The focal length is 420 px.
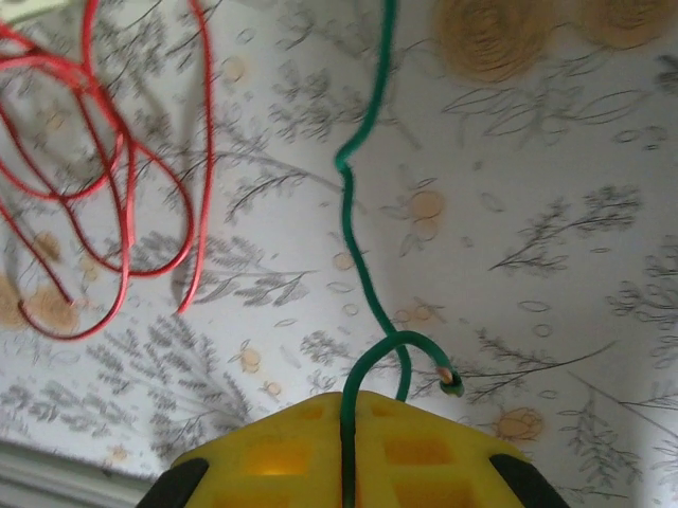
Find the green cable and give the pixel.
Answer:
[348,213]

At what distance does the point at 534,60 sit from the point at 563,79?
1.1cm

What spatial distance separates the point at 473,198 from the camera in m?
0.156

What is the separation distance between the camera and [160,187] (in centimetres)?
18.9

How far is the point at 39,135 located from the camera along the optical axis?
0.197 m

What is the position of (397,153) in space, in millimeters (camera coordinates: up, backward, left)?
(38, -158, -21)

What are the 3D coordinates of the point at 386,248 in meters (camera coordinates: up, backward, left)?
(0.002, -0.171, -0.018)

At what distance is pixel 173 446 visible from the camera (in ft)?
0.799

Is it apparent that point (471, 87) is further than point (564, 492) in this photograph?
No

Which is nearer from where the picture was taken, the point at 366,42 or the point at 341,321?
the point at 366,42

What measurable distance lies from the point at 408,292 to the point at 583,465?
0.109 meters

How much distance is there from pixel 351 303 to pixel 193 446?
14.0 centimetres

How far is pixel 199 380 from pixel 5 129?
0.158 m

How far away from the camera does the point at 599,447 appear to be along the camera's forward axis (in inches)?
6.87

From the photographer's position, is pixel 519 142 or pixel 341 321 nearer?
pixel 519 142

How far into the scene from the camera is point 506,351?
0.562 feet

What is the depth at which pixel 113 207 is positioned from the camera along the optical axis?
19.9cm

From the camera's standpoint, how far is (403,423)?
0.073 m
